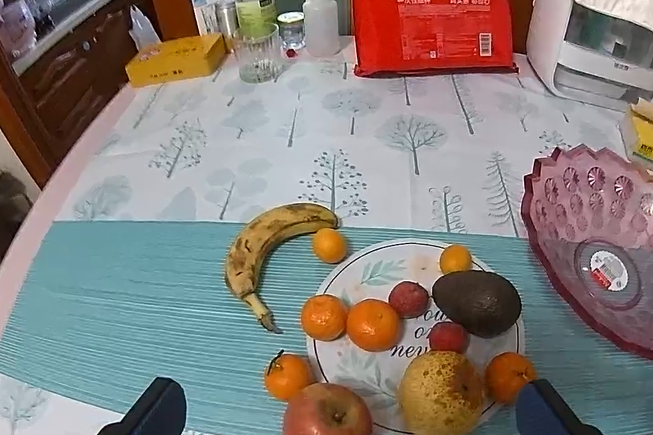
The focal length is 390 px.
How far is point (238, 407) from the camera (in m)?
0.32
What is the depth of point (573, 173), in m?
0.40
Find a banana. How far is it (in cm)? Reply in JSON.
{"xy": [250, 247], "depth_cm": 37.6}
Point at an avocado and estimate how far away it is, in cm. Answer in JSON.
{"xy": [475, 302], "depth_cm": 31.8}
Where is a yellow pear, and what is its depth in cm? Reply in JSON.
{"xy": [441, 396], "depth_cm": 26.2}
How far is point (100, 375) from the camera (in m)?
0.33
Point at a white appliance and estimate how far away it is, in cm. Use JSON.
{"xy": [605, 29], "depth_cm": 44.5}
